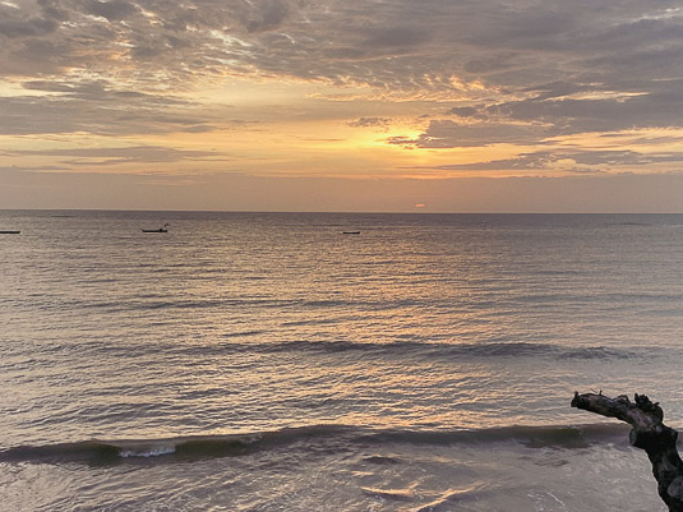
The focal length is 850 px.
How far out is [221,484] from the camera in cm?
2015

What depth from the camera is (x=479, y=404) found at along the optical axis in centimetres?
2924

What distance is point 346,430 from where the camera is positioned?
2515cm

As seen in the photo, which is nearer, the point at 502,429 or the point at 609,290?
the point at 502,429

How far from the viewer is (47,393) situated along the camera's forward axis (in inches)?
1215

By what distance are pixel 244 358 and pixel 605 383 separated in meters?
16.1

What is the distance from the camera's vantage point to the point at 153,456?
903 inches

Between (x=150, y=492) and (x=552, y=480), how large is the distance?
31.2 feet

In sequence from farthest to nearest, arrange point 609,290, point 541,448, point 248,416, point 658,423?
point 609,290
point 248,416
point 541,448
point 658,423

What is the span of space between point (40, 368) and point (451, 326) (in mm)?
23515

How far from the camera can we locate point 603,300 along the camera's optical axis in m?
60.4

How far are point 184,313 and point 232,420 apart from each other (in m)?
28.8

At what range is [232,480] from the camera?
806 inches

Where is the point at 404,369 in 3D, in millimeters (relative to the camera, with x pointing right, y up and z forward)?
(2708, -4924, 36263)

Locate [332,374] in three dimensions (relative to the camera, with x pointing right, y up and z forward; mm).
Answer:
(-358, -4973, 35185)

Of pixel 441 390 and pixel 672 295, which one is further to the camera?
pixel 672 295

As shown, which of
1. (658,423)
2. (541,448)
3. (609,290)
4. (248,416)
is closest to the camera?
(658,423)

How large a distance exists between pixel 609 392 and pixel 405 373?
8.43 meters

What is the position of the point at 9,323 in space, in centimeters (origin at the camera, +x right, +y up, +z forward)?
(-1843, -384, 4826)

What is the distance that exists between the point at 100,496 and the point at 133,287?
51346 mm

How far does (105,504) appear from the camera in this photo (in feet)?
61.8

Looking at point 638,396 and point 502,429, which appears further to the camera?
point 502,429

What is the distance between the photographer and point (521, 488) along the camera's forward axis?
19348 mm
